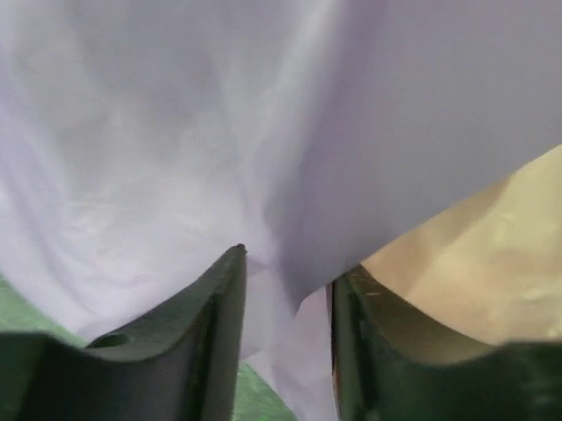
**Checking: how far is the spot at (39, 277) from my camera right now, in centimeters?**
Its depth is about 26.7 cm.

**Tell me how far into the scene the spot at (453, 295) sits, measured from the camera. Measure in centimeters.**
18.2 cm.

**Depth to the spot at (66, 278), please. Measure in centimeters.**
26.5 cm from the camera.

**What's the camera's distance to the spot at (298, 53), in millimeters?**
Close to 144 mm.

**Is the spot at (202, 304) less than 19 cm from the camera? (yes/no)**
yes

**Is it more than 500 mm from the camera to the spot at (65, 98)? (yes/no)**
no

